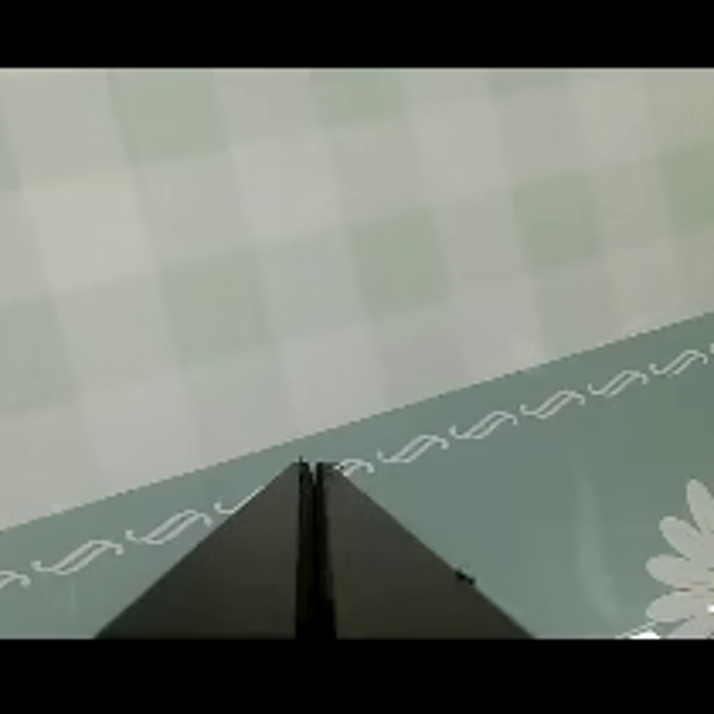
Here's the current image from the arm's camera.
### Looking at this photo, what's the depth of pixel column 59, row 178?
297 millimetres

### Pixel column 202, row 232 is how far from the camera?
316 millimetres

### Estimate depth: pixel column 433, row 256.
350 millimetres

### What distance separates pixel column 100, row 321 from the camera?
304 millimetres

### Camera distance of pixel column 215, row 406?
320 millimetres

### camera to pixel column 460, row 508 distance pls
358 millimetres

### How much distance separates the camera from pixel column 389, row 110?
340 millimetres

